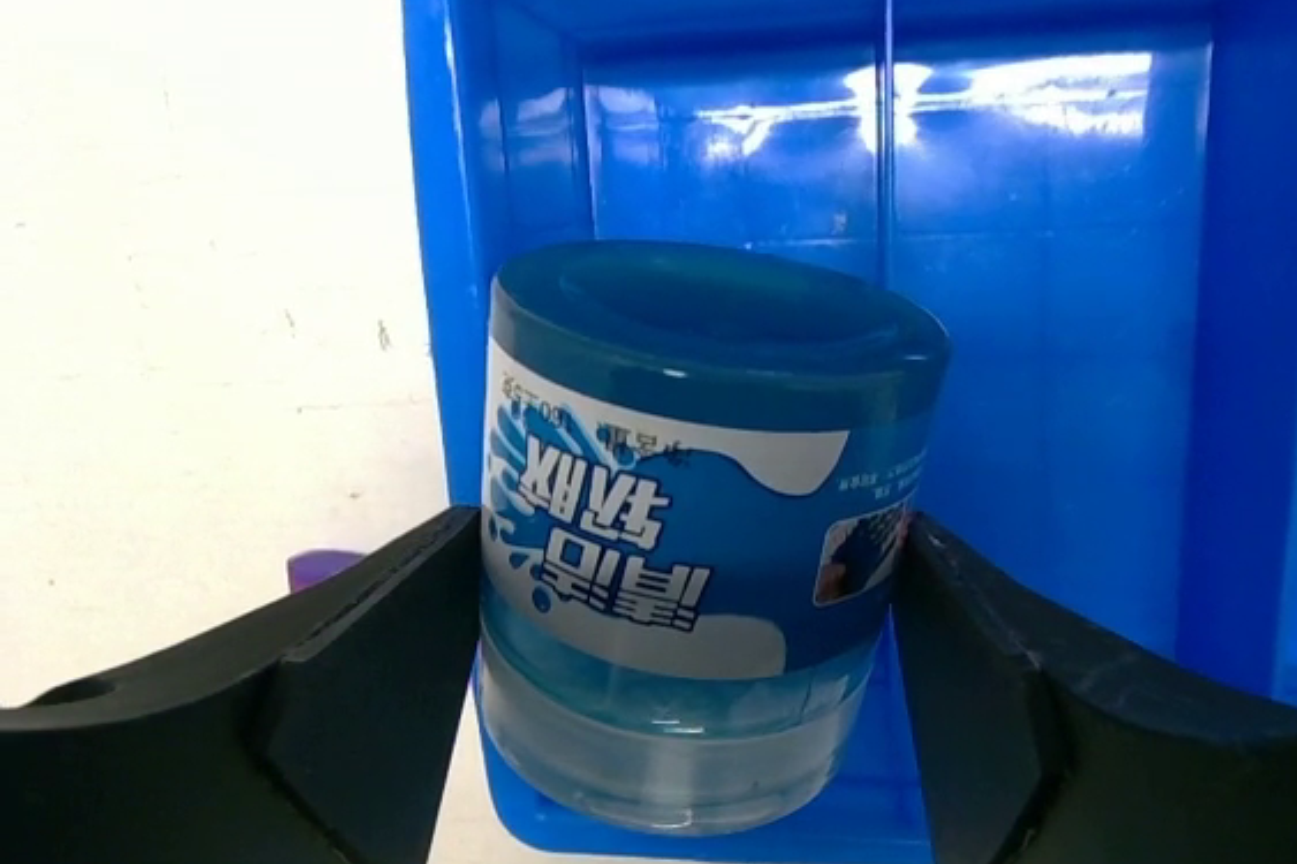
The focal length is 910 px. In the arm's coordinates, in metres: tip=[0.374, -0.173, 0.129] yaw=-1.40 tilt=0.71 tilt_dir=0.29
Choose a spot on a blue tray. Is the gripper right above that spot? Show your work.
Blue tray: pixel (1037, 213)
Spot straight below the gripper: (687, 529)
Offset right in the image ≈ 0.077 m
Offset up in the image ≈ 0.057 m
Image right, in the arm's axes = (cos(yaw), sin(yaw)) = (cos(-1.40), sin(-1.40)) = (0.170, -0.985)
Image up, in the arm's axes = (-sin(yaw), cos(yaw)) = (0.985, 0.170)
Move = offset right · image right + offset up · image up = 0.077 · (0.170, -0.985) + 0.057 · (0.985, 0.170) = (0.069, -0.066) m
Target = tip + move = (0.374, -0.173) + (0.069, -0.066) = (0.443, -0.239) m
Length of the move = √(0.069² + (-0.066)²) = 0.095 m
Lined up (within 0.02 m)? 0.095 ≥ 0.02, so no
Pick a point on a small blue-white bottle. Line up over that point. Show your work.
Small blue-white bottle: pixel (692, 489)
Spot straight below the gripper: (687, 529)
Offset right in the image ≈ 0.007 m
Offset up in the image ≈ 0.017 m
Image right, in the arm's axes = (cos(yaw), sin(yaw)) = (cos(-1.40), sin(-1.40)) = (0.170, -0.985)
Image up, in the arm's axes = (-sin(yaw), cos(yaw)) = (0.985, 0.170)
Move = offset right · image right + offset up · image up = 0.007 · (0.170, -0.985) + 0.017 · (0.985, 0.170) = (0.018, -0.004) m
Target = tip + move = (0.374, -0.173) + (0.018, -0.004) = (0.392, -0.177) m
Length of the move = √(0.018² + (-0.004)²) = 0.018 m
Lined up before moving (within 0.02 m)? 0.018 < 0.02, so yes
